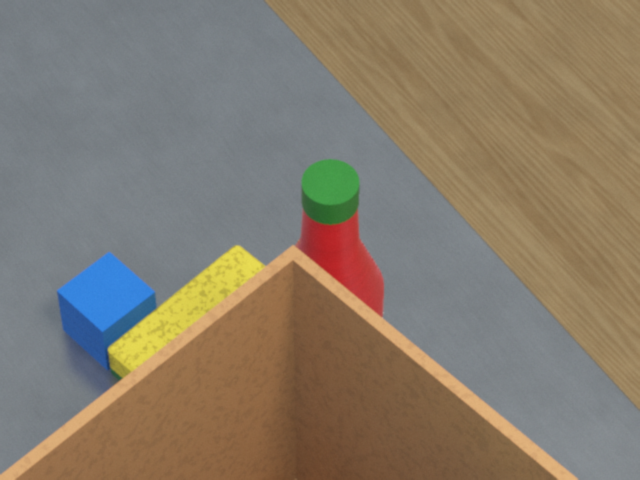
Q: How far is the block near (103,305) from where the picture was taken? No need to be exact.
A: 4 feet.
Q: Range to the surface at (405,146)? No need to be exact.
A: 9 feet.
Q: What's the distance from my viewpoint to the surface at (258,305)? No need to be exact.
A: 4 feet.
